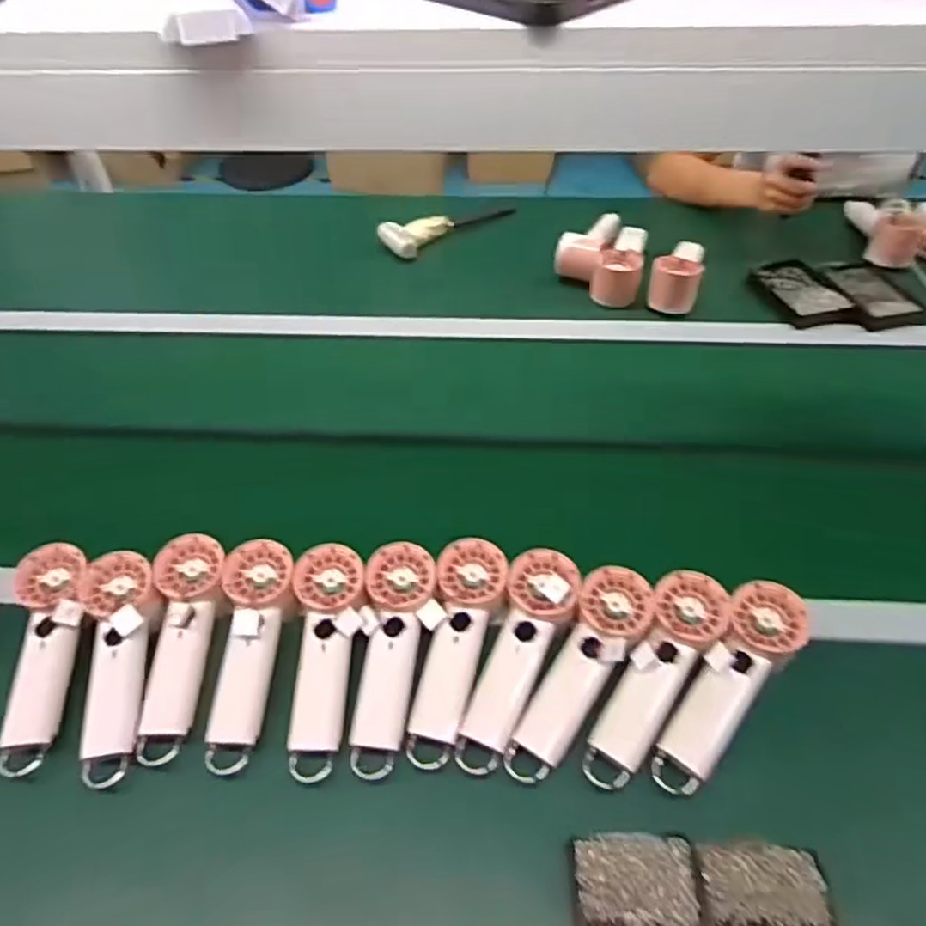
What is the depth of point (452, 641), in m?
0.56
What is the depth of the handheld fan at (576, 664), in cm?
56.1
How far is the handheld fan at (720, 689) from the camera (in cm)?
55.4
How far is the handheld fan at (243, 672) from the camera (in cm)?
58.3
